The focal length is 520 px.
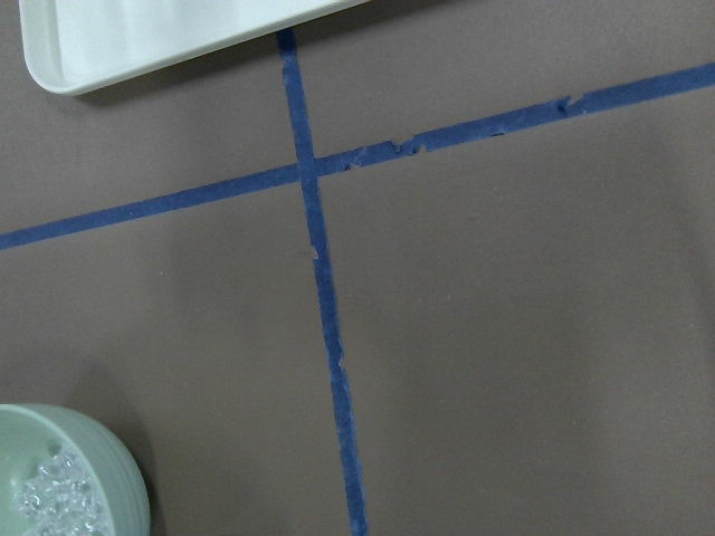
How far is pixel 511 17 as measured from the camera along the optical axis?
0.247 m

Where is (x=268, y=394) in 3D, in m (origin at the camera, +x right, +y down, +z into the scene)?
(-0.049, 0.070, 0.280)

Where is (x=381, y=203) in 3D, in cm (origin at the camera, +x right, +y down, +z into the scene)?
(1.2, -3.2, 26.4)

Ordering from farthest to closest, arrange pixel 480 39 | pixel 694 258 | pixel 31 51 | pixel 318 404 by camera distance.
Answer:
1. pixel 31 51
2. pixel 318 404
3. pixel 480 39
4. pixel 694 258

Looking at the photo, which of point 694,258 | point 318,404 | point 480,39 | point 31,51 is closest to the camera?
point 694,258

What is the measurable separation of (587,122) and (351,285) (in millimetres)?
136

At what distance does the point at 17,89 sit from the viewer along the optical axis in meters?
0.335

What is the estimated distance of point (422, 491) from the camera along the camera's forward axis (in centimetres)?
25.5

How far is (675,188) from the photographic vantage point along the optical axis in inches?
8.89

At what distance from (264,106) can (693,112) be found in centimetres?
20.7

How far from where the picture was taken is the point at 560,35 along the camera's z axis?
0.240m

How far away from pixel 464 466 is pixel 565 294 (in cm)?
9.6

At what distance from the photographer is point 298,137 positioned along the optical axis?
27.7 cm

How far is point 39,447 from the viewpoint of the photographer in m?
0.307

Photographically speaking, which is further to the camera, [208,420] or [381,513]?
[208,420]

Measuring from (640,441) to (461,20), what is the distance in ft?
0.700

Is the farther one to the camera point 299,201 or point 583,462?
point 299,201

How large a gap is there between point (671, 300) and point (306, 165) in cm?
18.5

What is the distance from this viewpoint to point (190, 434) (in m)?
0.293

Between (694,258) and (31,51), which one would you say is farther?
(31,51)

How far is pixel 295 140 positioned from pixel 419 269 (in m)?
0.097

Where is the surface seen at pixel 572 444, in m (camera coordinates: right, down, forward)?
(0.098, 0.082, 0.236)

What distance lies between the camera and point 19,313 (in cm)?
33.0
